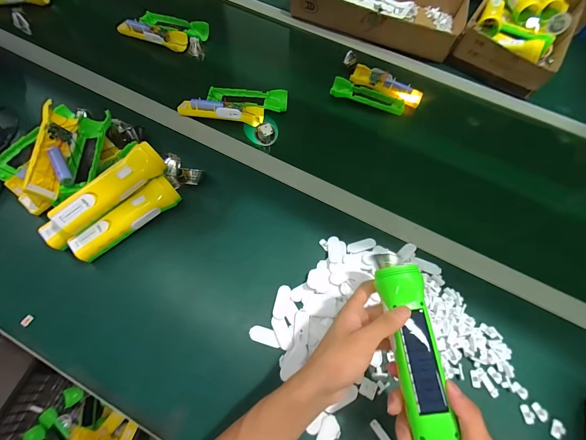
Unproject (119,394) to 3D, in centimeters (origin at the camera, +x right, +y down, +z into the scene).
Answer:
(-21.6, 21.6, 35.1)

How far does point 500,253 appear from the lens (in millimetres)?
821

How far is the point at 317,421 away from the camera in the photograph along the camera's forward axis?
0.357 meters

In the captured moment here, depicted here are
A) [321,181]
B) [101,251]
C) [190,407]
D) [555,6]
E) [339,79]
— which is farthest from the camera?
[555,6]

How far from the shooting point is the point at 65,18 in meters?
0.752

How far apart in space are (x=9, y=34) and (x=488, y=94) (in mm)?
1214

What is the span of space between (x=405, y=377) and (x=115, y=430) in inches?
39.97

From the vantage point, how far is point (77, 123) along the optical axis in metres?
0.486

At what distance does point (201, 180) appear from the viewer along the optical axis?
490mm

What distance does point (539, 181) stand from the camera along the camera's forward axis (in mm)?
807

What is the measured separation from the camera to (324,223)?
0.508 meters

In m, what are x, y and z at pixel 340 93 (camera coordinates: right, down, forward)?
(0.105, -0.278, 0.621)

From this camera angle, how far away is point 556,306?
17.21 inches

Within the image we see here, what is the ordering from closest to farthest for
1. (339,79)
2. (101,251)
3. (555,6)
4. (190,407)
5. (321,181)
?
(190,407) < (101,251) < (321,181) < (339,79) < (555,6)

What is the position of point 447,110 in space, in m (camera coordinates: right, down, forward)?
(0.480, -0.337, 0.874)

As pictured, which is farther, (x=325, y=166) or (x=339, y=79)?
(x=339, y=79)

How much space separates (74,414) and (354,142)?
3.840ft

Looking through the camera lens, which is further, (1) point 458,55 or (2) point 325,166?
(1) point 458,55

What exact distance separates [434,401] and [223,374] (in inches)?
10.22

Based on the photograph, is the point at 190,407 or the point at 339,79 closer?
the point at 190,407

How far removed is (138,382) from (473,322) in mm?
477

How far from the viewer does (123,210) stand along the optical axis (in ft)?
1.403

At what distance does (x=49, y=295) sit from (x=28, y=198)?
0.566ft
